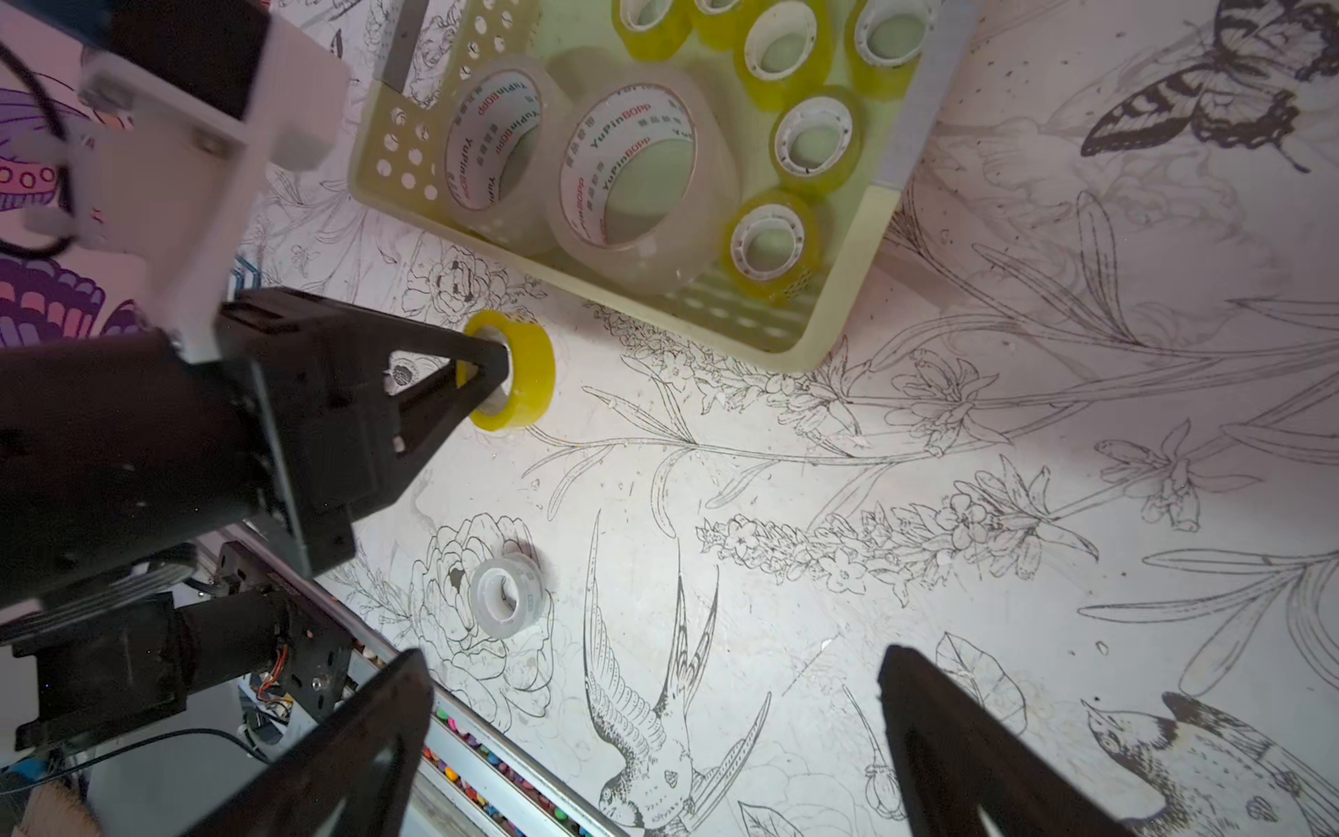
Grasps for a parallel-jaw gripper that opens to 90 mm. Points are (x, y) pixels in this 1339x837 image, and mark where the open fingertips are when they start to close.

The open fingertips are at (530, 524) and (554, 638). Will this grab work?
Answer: No

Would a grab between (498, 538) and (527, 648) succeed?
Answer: Yes

